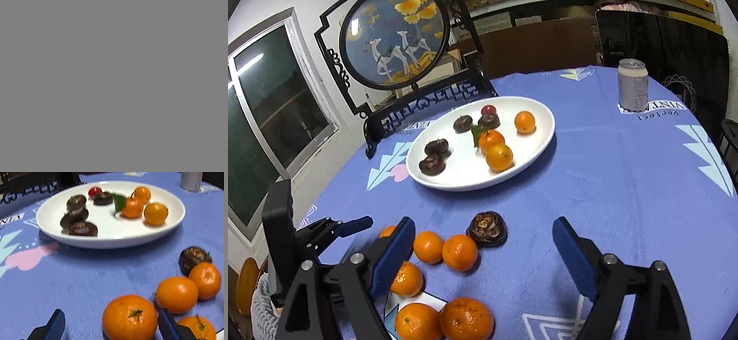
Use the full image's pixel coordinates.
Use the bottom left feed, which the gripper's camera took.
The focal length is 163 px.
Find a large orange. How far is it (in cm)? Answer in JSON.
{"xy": [129, 321], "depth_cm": 11.0}
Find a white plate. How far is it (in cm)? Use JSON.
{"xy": [109, 245], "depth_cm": 18.5}
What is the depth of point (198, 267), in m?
0.153
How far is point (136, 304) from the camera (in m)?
0.120
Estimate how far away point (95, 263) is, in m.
0.203
